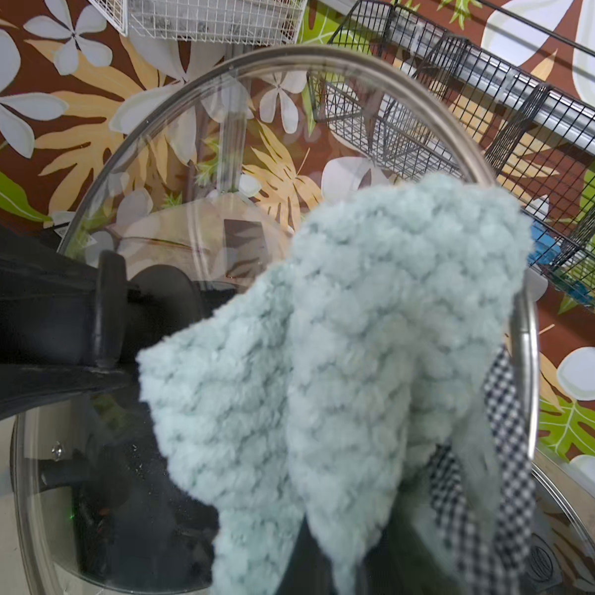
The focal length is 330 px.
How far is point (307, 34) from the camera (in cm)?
54.5
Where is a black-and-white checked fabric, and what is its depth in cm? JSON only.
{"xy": [488, 563], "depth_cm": 6.7}
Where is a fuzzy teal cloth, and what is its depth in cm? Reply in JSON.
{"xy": [359, 327], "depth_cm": 6.8}
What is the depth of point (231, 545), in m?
0.087
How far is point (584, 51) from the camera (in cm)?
35.2
